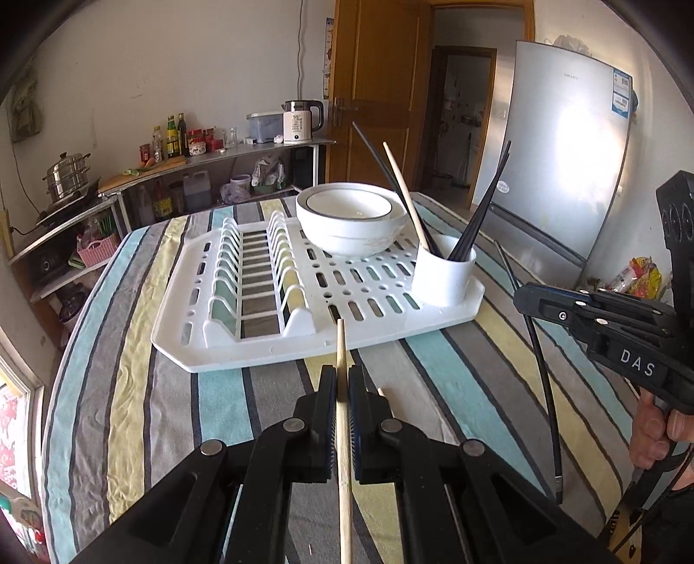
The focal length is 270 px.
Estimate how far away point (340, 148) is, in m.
1.380
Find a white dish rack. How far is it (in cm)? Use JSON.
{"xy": [251, 294], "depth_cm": 30.1}
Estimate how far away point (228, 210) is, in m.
0.498
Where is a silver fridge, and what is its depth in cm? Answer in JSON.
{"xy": [555, 208], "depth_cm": 69.3}
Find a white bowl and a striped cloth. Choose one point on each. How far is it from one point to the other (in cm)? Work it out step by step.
White bowl: at (369, 227), depth: about 30.0 cm
Striped cloth: at (126, 414), depth: about 17.1 cm
Difference in the image plane: about 30.1 cm
Depth difference = 30.0 - 17.1 = 12.9 cm
Total distance = sqrt(difference in the image plane^2 + depth difference^2) = sqrt(30.1^2 + 12.9^2) = 32.7 cm
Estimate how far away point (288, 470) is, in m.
0.065
